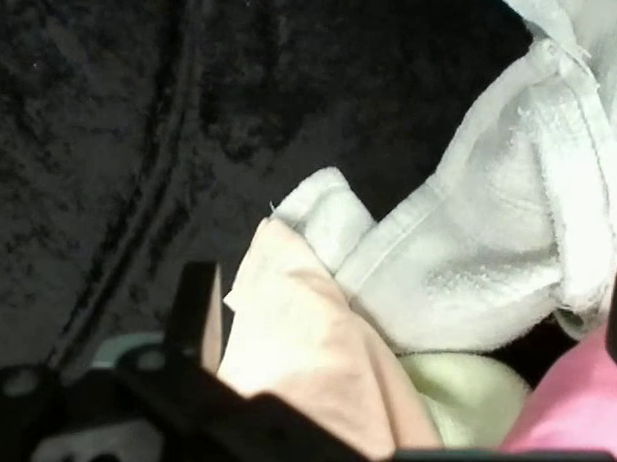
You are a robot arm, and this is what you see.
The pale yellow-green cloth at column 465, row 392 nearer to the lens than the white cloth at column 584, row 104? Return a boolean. false
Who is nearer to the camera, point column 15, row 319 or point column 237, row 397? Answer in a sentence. The closer one is point column 237, row 397.
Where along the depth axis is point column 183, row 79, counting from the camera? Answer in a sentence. Its depth is about 38.6 centimetres.
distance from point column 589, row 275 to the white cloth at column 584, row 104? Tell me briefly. 7.7 centimetres
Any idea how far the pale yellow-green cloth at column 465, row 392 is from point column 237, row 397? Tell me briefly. 29.8 centimetres or so.
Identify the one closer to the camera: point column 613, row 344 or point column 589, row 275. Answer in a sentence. It looks like point column 613, row 344 is nearer.
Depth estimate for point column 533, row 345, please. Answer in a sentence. I'd estimate 40.3 centimetres.
